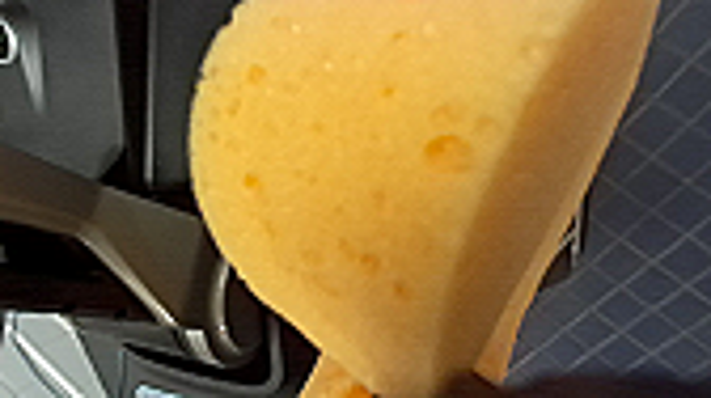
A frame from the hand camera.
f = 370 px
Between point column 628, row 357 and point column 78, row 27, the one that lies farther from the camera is point column 628, row 357.
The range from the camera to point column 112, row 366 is 17.5 in.
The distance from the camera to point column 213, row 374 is 14.3 in.
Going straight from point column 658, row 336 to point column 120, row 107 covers 31.3 in.
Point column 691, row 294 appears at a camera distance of 20.8 in.
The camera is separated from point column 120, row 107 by 15.3 in.
